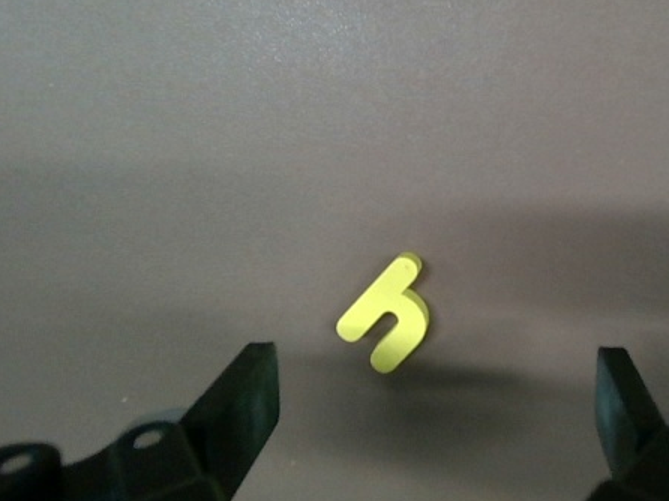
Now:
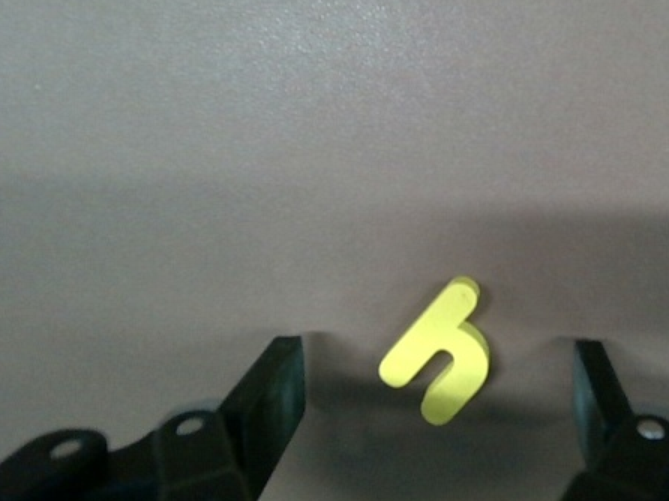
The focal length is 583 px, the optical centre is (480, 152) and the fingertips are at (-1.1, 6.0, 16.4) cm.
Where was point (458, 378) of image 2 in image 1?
[401, 335]
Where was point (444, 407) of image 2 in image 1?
[389, 358]
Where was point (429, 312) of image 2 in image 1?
[379, 281]
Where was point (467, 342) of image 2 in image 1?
[409, 306]
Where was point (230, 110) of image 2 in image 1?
[215, 109]
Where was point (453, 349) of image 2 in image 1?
[397, 311]
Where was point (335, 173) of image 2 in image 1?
[304, 164]
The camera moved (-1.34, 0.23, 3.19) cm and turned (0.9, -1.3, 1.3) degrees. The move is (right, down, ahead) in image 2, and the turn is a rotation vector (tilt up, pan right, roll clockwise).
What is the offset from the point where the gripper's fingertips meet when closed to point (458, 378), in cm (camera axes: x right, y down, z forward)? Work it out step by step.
Same point in image 1: (401, 335)
Lens distortion: small
Without the rotation = (401, 335) rotated by (-0.9, 1.3, -1.3) degrees = (418, 346)
Parallax in x = 418 - 458 = -40 px
Pixels from centre = 418 - 480 = -62 px
Depth = (focal length * move right - pixels from centre * move ahead) / parallax = (583 * (-1.34) - (-62) * 3.19) / (-40) = (-781.22 - (-197.78)) / (-40) = -583.44 / (-40) = 14.6 cm
Right of the camera = (x - centre x) * depth / focal length = (458 - 480) * 14.6 / 583 = -0.6 cm
Down from the camera = (y - centre y) * depth / focal length = (378 - 152) * 14.6 / 583 = 5.7 cm
From the fingertips = (right, down, depth) - fingertips = (-0.6, 5.7, 14.6) - (-1.1, 6.0, 16.4) = (0.5, -0.3, -1.8) cm
Would the fingertips close on that exact spot? yes
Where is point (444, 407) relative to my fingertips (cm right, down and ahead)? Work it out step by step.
Same point in image 1: (389, 358)
Lens distortion: small
Without the rotation = (389, 358) rotated by (-0.9, 1.3, -1.3) degrees = (407, 370)
Parallax in x = 407 - 444 = -37 px
Pixels from centre = 407 - 480 = -73 px
Depth = (focal length * move right - pixels from centre * move ahead) / parallax = (583 * (-1.34) - (-73) * 3.19) / (-37) = (-781.22 - (-232.87)) / (-37) = -548.35 / (-37) = 14.8 cm
Right of the camera = (x - centre x) * depth / focal length = (444 - 480) * 14.8 / 583 = -0.9 cm
Down from the camera = (y - centre y) * depth / focal length = (407 - 152) * 14.8 / 583 = 6.5 cm
From the fingertips = (right, down, depth) - fingertips = (-0.9, 6.5, 14.8) - (-1.1, 6.0, 16.4) = (0.2, 0.5, -1.6) cm
Would the fingertips close on that exact spot? yes
